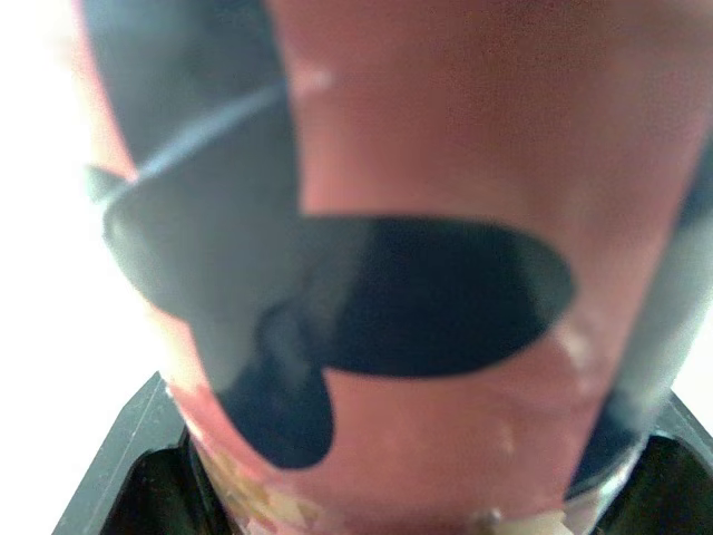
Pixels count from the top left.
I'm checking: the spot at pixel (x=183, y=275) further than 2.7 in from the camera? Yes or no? No.
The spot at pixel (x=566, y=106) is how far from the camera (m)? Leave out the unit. 0.039
